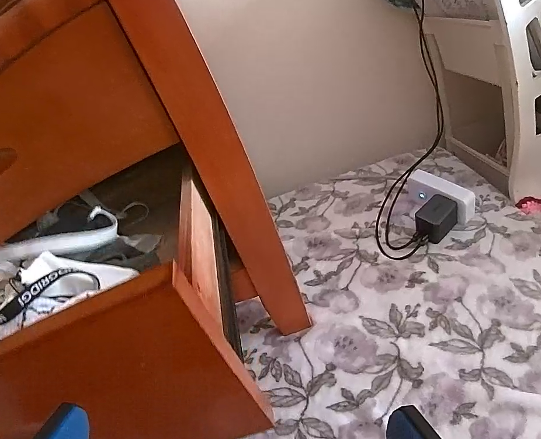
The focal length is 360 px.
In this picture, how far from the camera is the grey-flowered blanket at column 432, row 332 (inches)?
~14.9 in
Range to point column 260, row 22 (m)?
~0.598 m
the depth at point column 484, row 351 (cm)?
~33.3 cm
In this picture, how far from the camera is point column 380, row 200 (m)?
~0.618 m
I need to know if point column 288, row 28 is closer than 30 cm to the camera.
no
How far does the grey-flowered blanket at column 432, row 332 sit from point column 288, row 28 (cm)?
~55.9 cm
